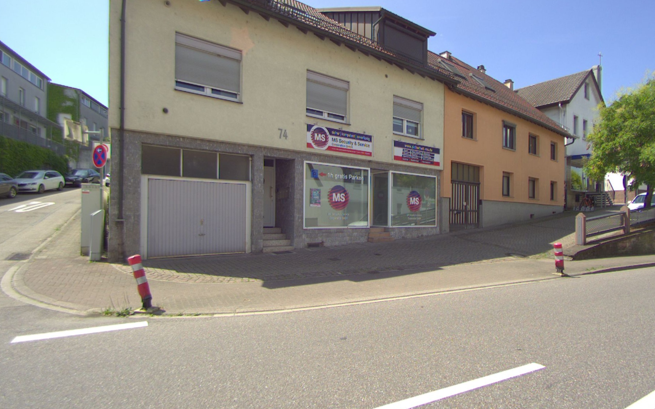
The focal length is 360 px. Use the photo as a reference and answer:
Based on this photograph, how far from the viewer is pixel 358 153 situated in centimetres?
1321

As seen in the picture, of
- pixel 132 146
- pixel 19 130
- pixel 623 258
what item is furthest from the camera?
pixel 19 130

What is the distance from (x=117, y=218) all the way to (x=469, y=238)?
12637mm

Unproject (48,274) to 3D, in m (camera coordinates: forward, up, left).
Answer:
(7.23, -1.35, 5.61)

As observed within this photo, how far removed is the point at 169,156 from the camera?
9.87 m

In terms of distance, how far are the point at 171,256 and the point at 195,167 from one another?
2.47 meters

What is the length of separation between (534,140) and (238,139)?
65.7ft

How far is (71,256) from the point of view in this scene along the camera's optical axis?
8.79 meters

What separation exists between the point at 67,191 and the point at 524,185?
28.7 metres

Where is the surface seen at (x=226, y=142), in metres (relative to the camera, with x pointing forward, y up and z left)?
(10.45, 1.72, 2.94)

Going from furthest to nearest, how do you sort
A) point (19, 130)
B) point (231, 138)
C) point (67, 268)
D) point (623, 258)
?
point (19, 130), point (623, 258), point (231, 138), point (67, 268)

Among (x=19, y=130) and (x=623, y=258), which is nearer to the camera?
(x=623, y=258)

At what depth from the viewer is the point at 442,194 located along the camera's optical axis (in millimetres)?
16268

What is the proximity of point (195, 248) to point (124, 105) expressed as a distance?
396cm

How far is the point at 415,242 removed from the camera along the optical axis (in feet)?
44.2

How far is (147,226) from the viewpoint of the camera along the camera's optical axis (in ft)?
30.8

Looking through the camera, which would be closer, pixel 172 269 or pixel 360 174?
pixel 172 269

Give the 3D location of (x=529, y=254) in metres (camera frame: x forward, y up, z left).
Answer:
(12.53, -1.68, -7.11)

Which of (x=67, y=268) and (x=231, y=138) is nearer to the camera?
(x=67, y=268)

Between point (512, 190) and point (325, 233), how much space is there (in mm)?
13239

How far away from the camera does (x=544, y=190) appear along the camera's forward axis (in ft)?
76.8

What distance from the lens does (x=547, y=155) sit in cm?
2453

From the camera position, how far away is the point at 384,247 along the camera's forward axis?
12100 mm
